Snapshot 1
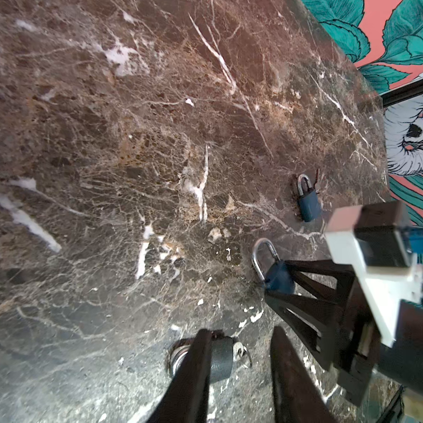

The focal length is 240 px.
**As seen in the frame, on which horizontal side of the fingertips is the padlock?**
right

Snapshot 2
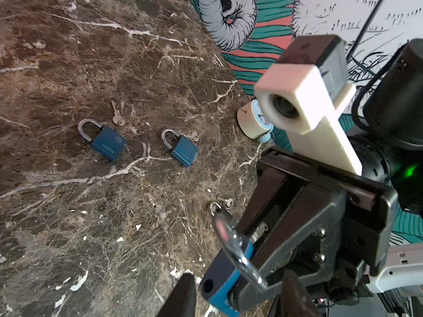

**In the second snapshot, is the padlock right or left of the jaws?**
left

